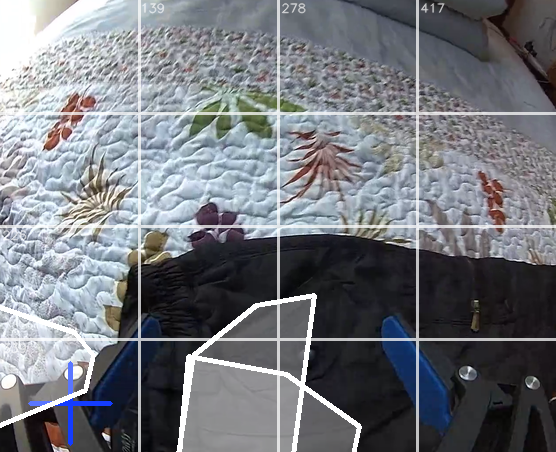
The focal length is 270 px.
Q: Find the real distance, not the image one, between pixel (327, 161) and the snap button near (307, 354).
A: 19.6 cm.
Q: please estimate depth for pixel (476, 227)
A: 28.8 cm.
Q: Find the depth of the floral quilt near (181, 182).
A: 24.1 cm.
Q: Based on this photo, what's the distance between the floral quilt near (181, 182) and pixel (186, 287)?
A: 10.5 cm.
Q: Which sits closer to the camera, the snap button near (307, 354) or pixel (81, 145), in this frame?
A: The snap button near (307, 354).
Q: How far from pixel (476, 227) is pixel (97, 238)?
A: 43.2 cm.
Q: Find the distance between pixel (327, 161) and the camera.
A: 28.4 cm.
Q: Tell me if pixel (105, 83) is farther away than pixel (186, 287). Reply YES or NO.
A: YES.
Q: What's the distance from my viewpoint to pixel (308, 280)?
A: 21.1 cm.
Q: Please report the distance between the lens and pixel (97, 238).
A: 20.5 cm.
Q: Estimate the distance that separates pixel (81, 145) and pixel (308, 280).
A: 28.2 cm.
